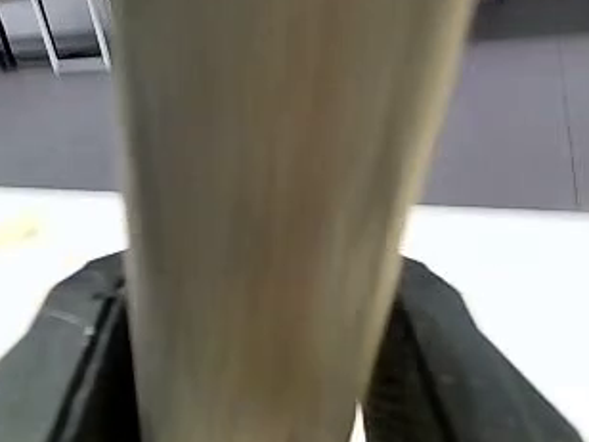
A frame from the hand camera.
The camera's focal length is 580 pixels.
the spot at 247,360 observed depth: 60 mm
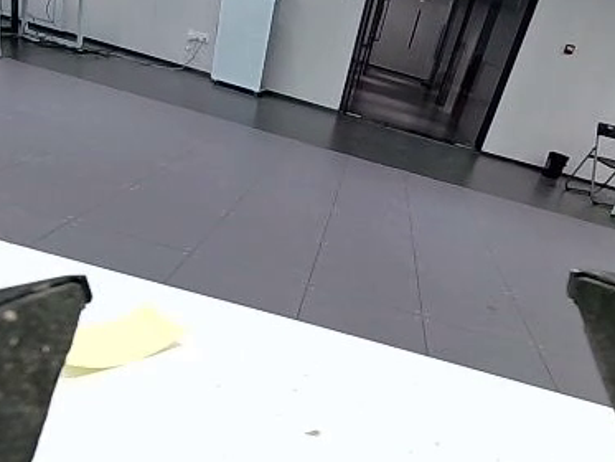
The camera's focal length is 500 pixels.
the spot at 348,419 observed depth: 357 mm
